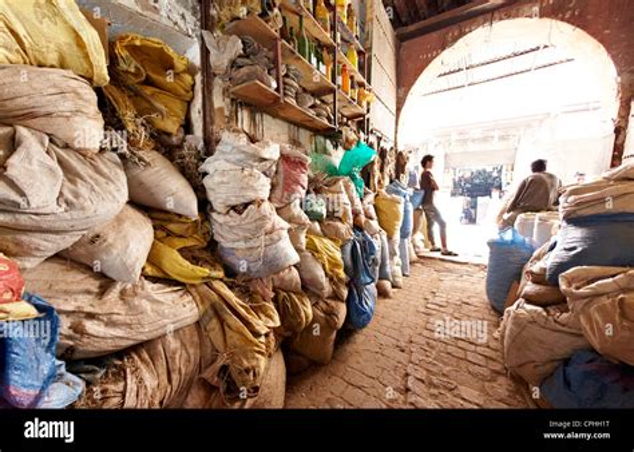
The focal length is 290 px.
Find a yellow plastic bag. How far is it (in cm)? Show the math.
Pixel: (153, 80)
Edge pixels: (123, 35), (181, 123)
Size in pixels = √((181 − 123)² + (123 − 35)²) = 105 px
Actual size ≈ 58.8 cm
Depth = focal length × actual size ÷ size in pixels = 290 × 58.8 ÷ 105 = 162.4 cm
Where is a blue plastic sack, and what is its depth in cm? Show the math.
Pixel: (506, 265)
Edge pixels: (494, 308), (515, 229)
Size in pixels = √((515 − 494)² + (308 − 229)²) = 82 px
Actual size ≈ 80.4 cm
Depth = focal length × actual size ÷ size in pixels = 290 × 80.4 ÷ 82 = 284.3 cm
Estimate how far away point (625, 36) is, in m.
3.612
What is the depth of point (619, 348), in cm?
137.4
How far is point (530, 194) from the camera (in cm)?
366.5
